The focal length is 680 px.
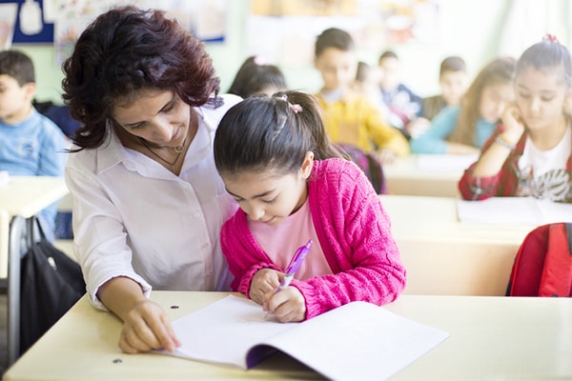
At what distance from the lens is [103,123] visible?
121 cm

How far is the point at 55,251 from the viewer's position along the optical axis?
6.84 feet

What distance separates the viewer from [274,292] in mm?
1074

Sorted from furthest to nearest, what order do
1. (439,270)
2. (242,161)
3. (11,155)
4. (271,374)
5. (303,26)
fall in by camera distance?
(303,26) → (11,155) → (439,270) → (242,161) → (271,374)

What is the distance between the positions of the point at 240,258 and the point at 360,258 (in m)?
0.23

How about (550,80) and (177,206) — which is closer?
(177,206)

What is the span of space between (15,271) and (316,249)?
111cm

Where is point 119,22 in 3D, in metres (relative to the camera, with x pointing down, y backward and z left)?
(-0.28, -1.13, 0.28)

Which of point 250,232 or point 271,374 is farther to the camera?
point 250,232

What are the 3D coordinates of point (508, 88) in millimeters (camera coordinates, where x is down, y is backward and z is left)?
(-338, -2230, -735)

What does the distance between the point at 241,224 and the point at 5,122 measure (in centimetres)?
202

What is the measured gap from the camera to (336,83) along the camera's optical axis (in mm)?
3350

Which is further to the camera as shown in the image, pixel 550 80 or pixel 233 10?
pixel 233 10

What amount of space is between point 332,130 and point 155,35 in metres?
2.13

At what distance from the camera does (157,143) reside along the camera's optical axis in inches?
48.8

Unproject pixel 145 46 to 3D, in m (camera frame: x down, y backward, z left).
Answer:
(-0.24, -1.11, 0.23)

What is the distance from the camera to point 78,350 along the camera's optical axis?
0.98m

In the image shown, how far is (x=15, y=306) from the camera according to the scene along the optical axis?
1.96m

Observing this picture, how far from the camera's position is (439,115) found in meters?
3.68

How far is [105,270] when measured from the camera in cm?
116

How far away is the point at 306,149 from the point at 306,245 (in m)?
0.17

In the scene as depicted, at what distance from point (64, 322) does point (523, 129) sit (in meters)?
1.35

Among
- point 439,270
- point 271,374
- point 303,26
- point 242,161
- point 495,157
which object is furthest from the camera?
point 303,26
